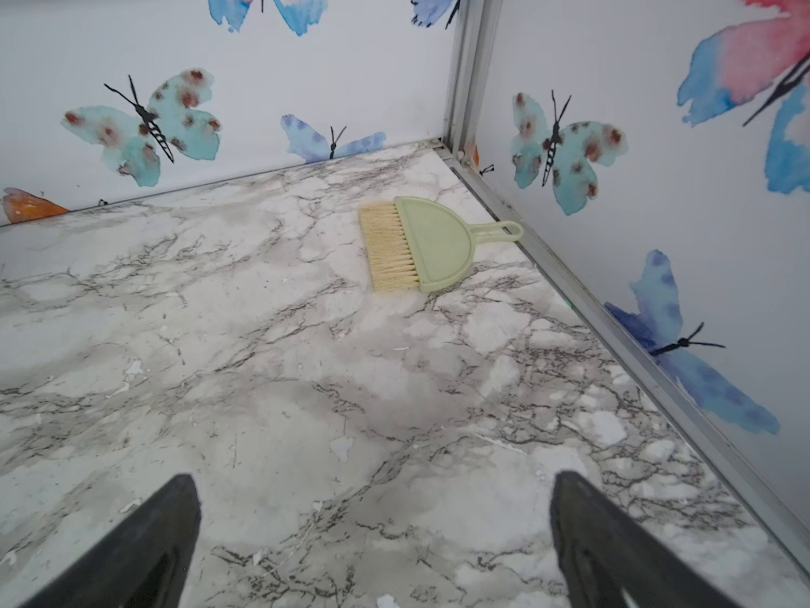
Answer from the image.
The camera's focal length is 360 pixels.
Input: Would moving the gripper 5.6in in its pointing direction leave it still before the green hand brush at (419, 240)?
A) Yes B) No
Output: A) Yes
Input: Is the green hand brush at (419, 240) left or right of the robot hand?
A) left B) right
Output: B) right
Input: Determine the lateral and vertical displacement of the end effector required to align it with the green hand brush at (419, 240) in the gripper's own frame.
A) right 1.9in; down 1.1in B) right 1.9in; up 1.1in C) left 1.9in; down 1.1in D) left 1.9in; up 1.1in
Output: A) right 1.9in; down 1.1in
